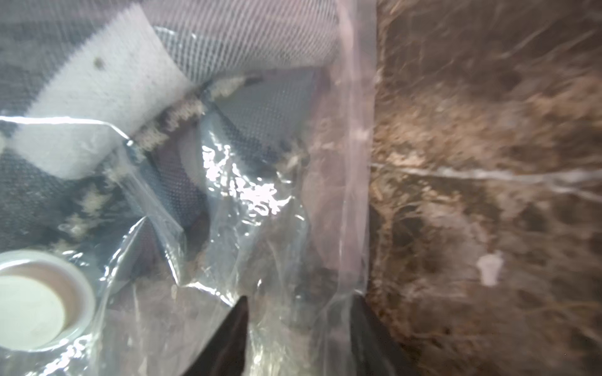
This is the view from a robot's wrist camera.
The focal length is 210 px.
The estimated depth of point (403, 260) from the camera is 0.094 m.
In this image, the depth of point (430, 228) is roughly 0.092 m.
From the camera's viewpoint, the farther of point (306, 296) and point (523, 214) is point (306, 296).
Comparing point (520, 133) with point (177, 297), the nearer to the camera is point (520, 133).
